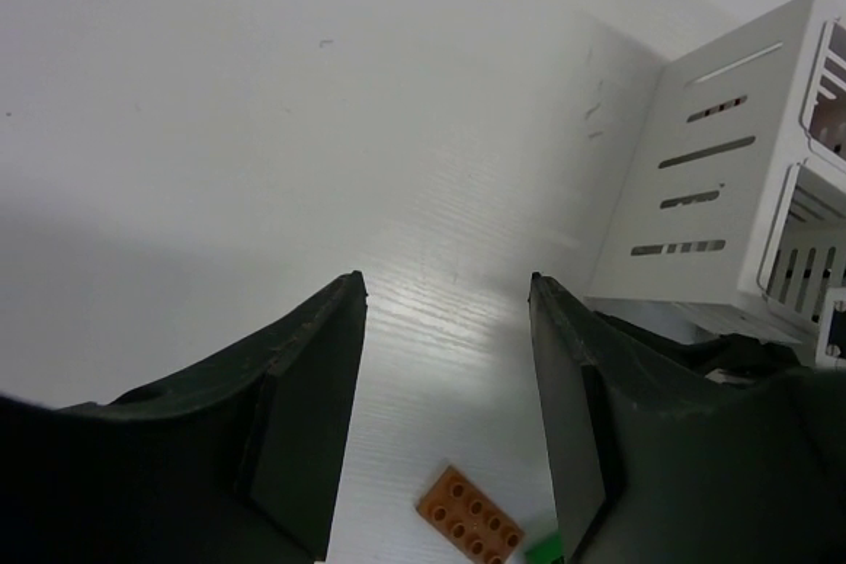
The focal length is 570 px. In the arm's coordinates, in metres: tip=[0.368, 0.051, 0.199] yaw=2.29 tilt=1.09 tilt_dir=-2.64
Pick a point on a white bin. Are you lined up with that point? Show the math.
White bin: pixel (766, 194)
Spot straight below the gripper: (333, 303)
Gap right in the image ≈ 0.192 m
Gap up in the image ≈ 0.050 m
Image right, in the arm's axes = (cos(yaw), sin(yaw)) = (cos(2.29), sin(2.29)) = (-0.659, 0.752)
Image up, in the arm's axes = (-sin(yaw), cos(yaw)) = (-0.752, -0.659)
Move = gap right · image right + gap up · image up = 0.192 · (-0.659, 0.752) + 0.050 · (-0.752, -0.659) = (-0.164, 0.111) m
Target = tip + move = (0.368, 0.051) + (-0.164, 0.111) = (0.204, 0.162) m
Length of the move = √((-0.164)² + 0.111²) = 0.198 m
Lined up (within 0.02 m)? 0.198 ≥ 0.02, so no
